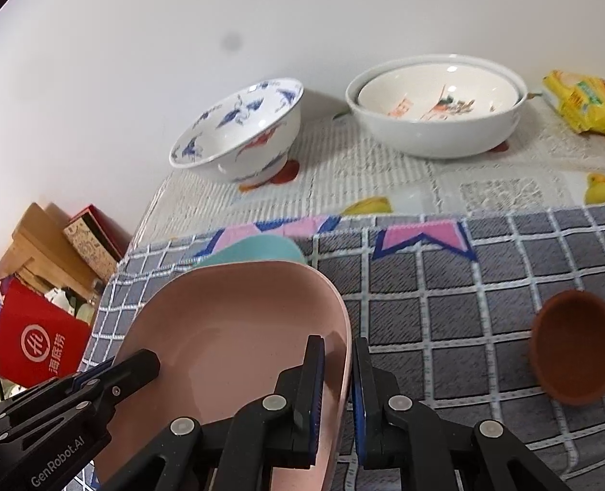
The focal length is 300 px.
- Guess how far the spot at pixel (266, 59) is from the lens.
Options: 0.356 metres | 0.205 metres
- 0.356 metres
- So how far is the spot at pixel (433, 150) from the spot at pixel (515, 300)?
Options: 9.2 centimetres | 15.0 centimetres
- 15.0 centimetres
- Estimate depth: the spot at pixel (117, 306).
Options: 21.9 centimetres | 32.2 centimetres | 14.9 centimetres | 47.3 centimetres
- 32.2 centimetres
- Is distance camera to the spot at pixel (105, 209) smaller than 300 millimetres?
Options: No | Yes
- No
